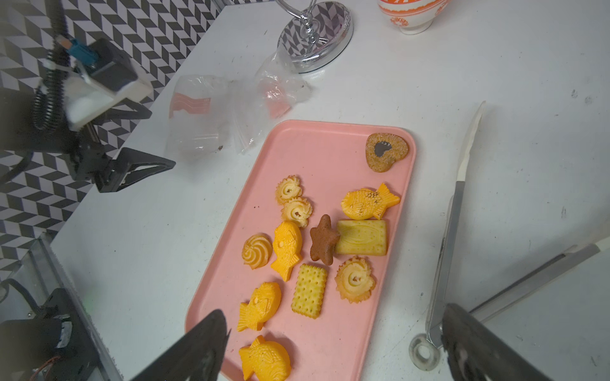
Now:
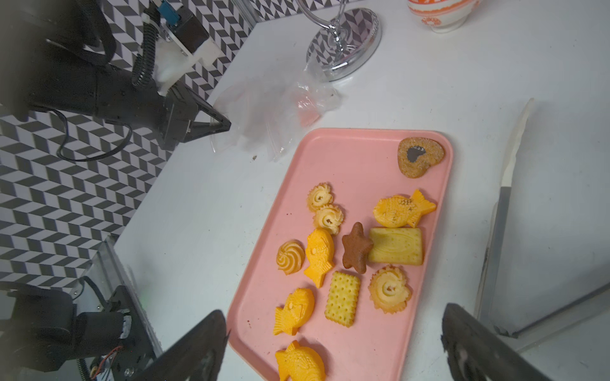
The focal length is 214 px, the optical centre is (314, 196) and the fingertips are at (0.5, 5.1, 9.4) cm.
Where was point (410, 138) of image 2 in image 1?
[377, 133]
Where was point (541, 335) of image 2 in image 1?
[487, 314]
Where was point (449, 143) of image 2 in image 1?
[413, 140]
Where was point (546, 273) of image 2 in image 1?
[492, 260]
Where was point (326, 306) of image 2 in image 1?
[293, 299]
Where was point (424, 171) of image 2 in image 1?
[390, 166]
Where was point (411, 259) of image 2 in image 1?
[376, 250]
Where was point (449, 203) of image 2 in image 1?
[412, 196]
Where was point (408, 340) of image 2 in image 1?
[371, 327]
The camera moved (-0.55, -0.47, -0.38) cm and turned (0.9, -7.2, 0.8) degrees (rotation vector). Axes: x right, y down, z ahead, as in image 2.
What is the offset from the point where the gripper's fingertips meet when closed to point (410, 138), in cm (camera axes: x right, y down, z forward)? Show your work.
Same point in image 1: (377, 133)
Lens distortion: small
Without the rotation = (377, 133) rotated by (-0.9, 7.2, -0.8) degrees = (406, 133)
Disparity in y = 133 - 138 = -5 px, too small to triangulate
Depth ≈ 26.5 cm
Right of the camera ≈ 11.8 cm
Down from the camera ≈ -6.8 cm
Offset = (right, down, depth) - fingertips = (11.8, -6.8, 26.5) - (0.5, 5.1, 9.4) = (11.3, -11.9, 17.1) cm
Between the fingers? no
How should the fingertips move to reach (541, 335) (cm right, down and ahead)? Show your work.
Same point in image 1: (487, 314)
Lens distortion: small
Without the rotation = (487, 314) rotated by (-0.9, 7.2, -0.8) degrees = (541, 330)
Disparity in y = 330 - 335 = -5 px, too small to triangulate
Depth ≈ 16.0 cm
Right of the camera ≈ 17.0 cm
Down from the camera ≈ 9.8 cm
Offset = (right, down, depth) - fingertips = (17.0, 9.8, 16.0) - (0.5, 5.1, 9.4) = (16.5, 4.7, 6.6) cm
Between the fingers? no
